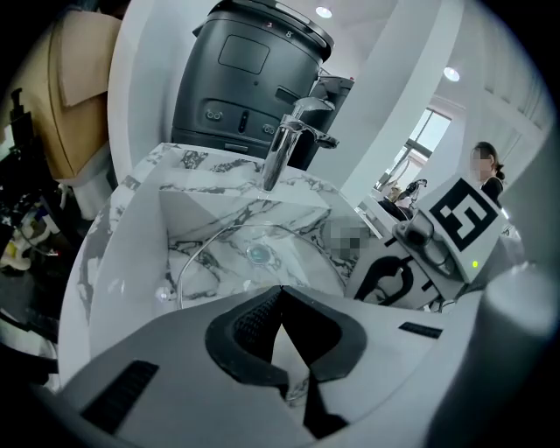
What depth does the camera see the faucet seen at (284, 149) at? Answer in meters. 0.218 m
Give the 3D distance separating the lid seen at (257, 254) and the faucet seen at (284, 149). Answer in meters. 0.236 m
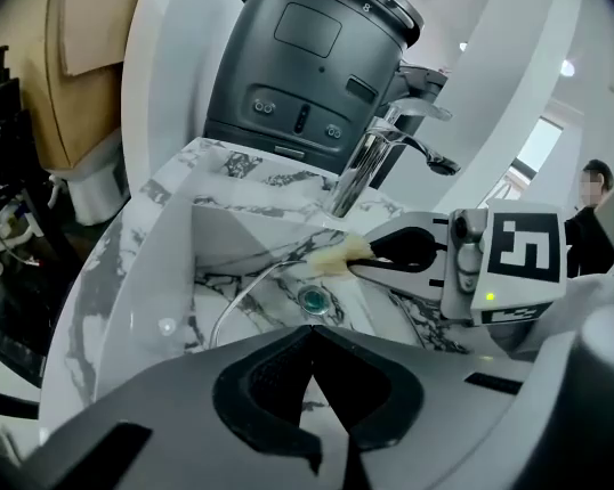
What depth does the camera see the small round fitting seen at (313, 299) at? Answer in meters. 0.300 m
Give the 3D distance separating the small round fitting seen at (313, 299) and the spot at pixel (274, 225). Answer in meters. 0.159 m
